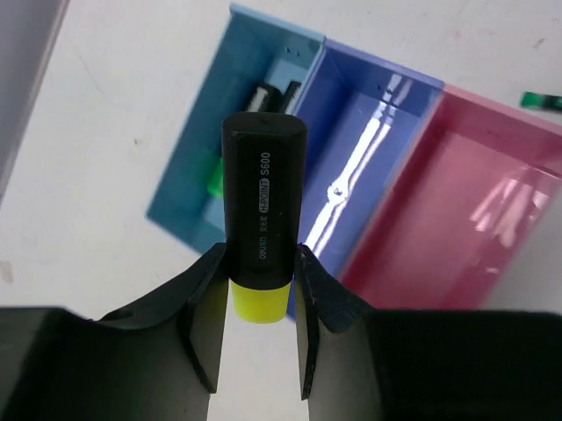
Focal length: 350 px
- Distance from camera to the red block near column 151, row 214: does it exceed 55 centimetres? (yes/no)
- I can't find the red block in this picture.
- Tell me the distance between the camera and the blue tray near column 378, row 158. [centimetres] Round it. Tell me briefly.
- Depth: 27 centimetres.
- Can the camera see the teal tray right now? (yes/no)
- Yes.
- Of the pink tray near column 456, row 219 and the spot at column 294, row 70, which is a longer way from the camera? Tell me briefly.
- The more distant is the spot at column 294, row 70.
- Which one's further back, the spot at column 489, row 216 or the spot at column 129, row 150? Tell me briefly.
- The farther one is the spot at column 129, row 150.
